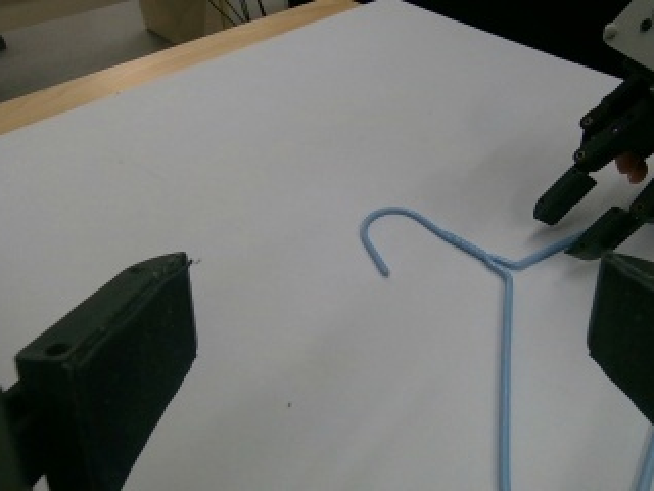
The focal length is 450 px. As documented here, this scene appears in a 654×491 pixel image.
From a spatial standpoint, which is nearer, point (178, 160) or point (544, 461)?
point (544, 461)

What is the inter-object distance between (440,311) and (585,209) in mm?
152

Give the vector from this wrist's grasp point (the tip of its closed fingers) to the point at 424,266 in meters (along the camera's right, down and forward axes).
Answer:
(0.047, 0.006, 0.165)

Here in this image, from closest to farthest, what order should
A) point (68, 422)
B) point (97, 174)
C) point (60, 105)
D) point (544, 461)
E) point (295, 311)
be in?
point (68, 422)
point (544, 461)
point (295, 311)
point (97, 174)
point (60, 105)

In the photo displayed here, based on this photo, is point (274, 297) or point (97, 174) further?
point (97, 174)

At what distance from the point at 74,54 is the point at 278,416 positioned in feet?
6.193

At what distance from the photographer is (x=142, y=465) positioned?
0.649 ft

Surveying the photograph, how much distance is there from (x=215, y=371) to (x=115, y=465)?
6.56 inches

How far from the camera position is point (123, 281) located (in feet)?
0.265

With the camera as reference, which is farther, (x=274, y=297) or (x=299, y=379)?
(x=274, y=297)

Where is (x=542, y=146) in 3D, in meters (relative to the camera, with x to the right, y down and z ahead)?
(0.184, -0.085, 0.369)

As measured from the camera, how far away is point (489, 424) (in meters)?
0.211

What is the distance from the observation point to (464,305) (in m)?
0.258

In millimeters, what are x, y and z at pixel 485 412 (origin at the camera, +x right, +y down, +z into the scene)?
(78, 82, 215)

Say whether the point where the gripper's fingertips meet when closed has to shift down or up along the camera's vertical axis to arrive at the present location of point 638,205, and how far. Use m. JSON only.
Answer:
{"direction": "up", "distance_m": 0.030}

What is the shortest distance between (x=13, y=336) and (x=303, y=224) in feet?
0.572

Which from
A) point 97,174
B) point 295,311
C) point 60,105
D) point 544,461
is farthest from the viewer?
point 60,105

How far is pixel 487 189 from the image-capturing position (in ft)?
1.083

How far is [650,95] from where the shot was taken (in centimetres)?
24.5

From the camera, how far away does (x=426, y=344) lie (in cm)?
24.0

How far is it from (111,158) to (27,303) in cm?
13.5

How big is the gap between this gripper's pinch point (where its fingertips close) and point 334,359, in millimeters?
132

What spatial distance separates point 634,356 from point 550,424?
157mm

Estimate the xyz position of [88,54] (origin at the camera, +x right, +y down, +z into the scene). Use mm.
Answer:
(-880, -708, 1672)

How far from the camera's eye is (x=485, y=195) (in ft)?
1.067

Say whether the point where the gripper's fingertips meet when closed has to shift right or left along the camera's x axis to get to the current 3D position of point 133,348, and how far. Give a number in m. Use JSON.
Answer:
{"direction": "left", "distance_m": 0.045}

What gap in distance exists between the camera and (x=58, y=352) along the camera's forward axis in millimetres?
62
